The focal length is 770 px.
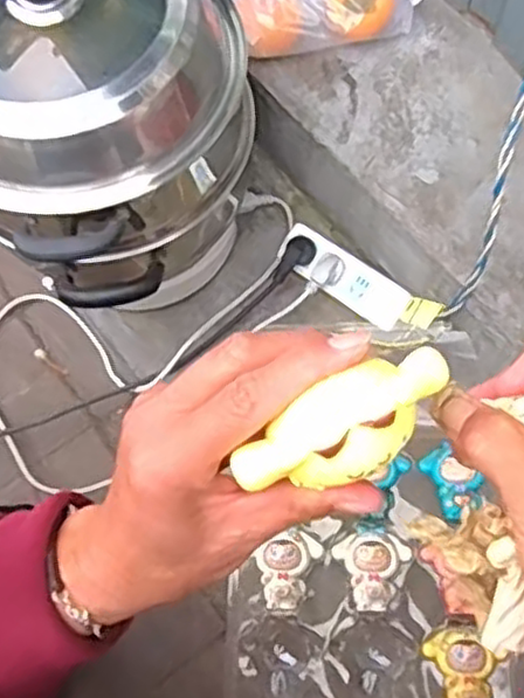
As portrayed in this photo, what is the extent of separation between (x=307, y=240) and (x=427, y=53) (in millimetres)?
267

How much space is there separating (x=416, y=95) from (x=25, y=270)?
565 mm

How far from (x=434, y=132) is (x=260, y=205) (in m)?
0.23

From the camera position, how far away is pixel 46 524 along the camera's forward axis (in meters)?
0.34

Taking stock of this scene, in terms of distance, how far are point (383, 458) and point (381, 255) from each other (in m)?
0.66

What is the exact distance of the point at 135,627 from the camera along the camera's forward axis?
0.90 metres

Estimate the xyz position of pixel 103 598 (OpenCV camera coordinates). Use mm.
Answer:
(-63, 101, 321)

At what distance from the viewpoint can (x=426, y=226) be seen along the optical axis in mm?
825

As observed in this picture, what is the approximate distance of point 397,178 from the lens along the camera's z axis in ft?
2.76

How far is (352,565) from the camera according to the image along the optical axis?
2.636 ft

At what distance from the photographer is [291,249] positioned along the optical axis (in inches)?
35.83

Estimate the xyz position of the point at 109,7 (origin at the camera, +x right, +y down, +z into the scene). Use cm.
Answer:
(-14.0, -31.8, 72.0)

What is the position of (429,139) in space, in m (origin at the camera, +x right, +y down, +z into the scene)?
(0.192, -0.239, 0.861)

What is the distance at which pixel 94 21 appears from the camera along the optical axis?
72.2 cm

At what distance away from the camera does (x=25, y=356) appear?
3.354ft

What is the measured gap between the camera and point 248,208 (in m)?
0.97
